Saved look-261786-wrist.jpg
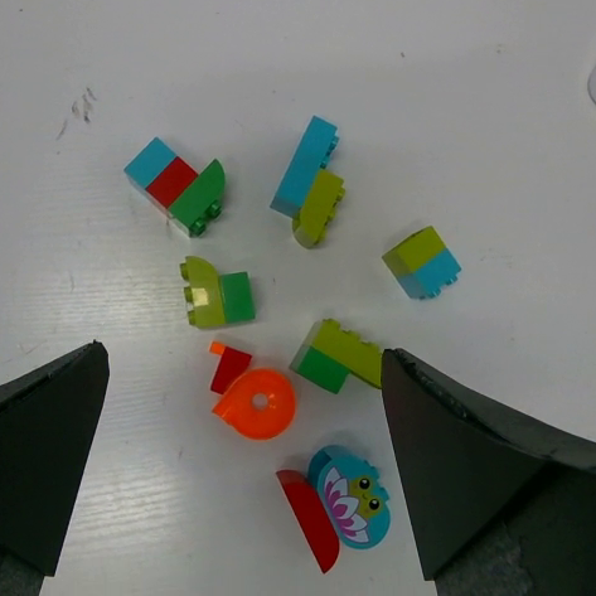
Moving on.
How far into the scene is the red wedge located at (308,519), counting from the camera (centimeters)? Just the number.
31.7
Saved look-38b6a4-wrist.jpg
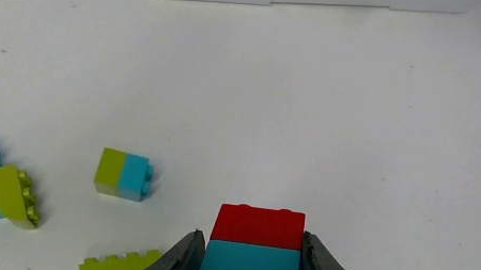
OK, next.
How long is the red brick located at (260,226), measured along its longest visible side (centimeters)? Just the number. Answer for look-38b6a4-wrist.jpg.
3.0
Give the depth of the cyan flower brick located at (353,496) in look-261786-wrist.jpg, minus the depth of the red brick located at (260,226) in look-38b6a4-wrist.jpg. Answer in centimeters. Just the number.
17.8
